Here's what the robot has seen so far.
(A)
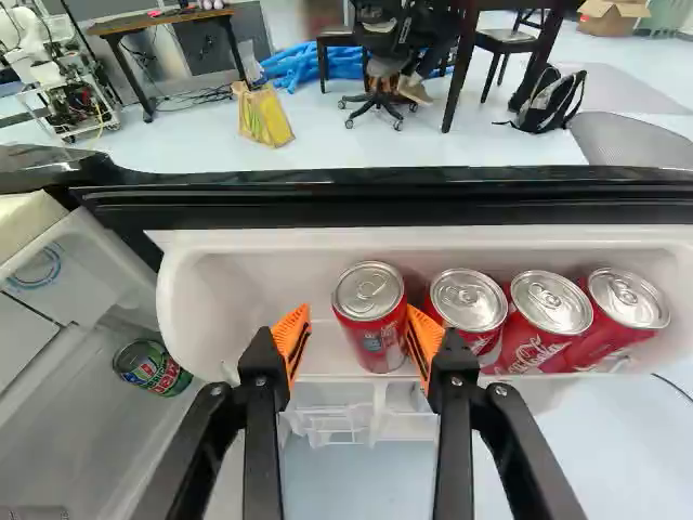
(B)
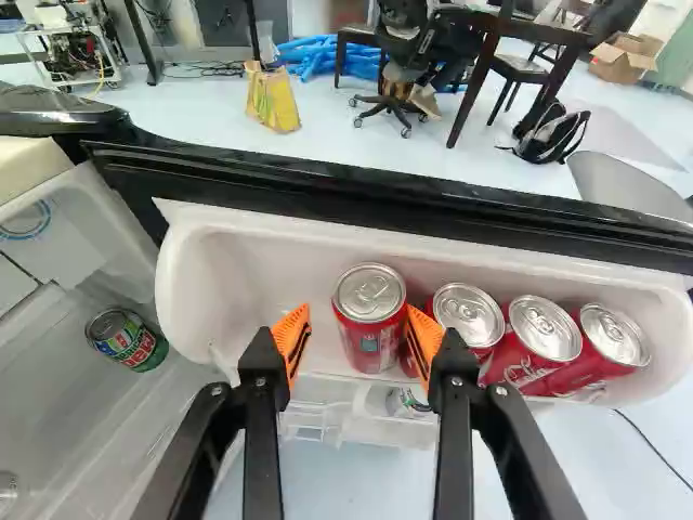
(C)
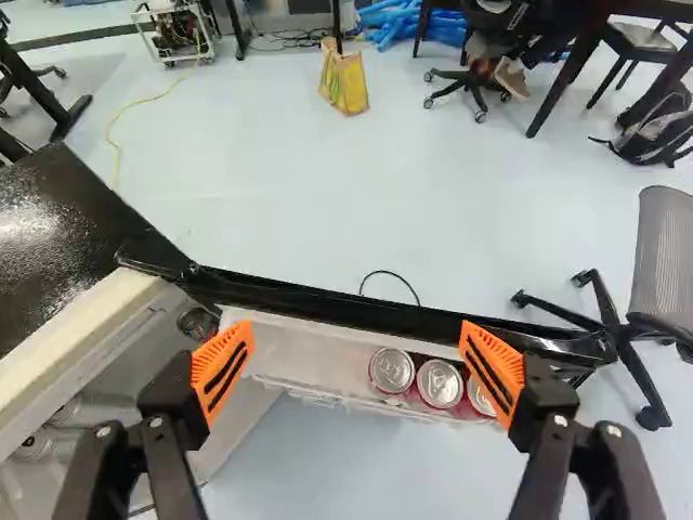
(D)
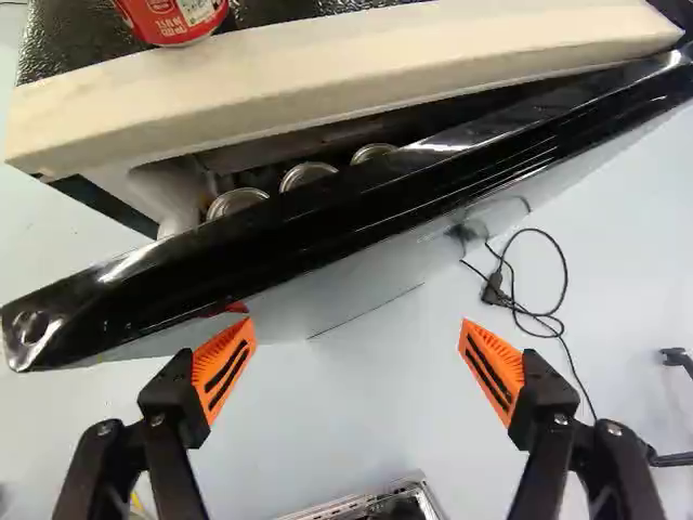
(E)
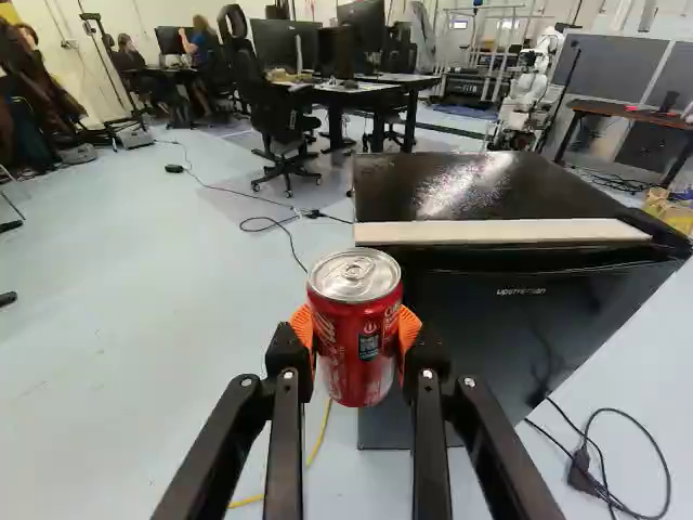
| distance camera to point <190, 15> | 4.00 meters. |
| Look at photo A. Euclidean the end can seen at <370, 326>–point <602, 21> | 6.95 meters. |
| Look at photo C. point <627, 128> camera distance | 1.75 meters. |
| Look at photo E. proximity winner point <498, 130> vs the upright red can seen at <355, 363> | The upright red can seen at <355, 363>. |
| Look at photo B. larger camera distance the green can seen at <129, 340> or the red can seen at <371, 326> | The green can. |
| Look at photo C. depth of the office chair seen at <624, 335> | 0.90 meters. |
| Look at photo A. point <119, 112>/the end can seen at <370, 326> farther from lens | Point <119, 112>. |
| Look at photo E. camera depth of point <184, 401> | 0.94 meters. |
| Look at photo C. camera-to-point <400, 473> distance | 0.85 meters. |
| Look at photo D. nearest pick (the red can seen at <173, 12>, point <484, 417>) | The red can seen at <173, 12>. |
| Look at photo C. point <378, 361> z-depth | 0.32 meters. |
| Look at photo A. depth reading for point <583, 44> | 3.78 meters. |
